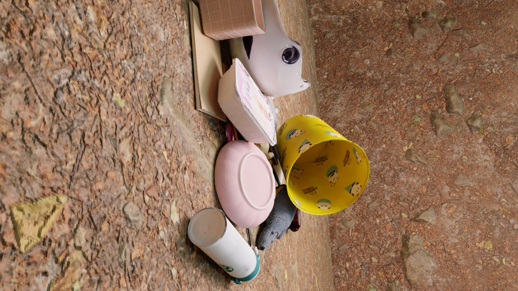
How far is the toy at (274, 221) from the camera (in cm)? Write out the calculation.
Endpoints: (286, 186), (259, 249)
Physical span ≈ 20.1 cm
Apparent span = √((286 − 259)² + (249 − 186)²) = 69 px
Focal length ≈ 370 px
Depth = focal length × physical span / apparent span = 370 × 20.1 / 69 = 107.8 cm
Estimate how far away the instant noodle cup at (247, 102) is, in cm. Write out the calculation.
Endpoints: (223, 74), (273, 145)
Physical span ≈ 18.7 cm
Apparent span = √((273 − 223)² + (145 − 74)²) = 87 px
Depth = focal length × physical span / apparent span = 370 × 18.7 / 87 = 79.5 cm
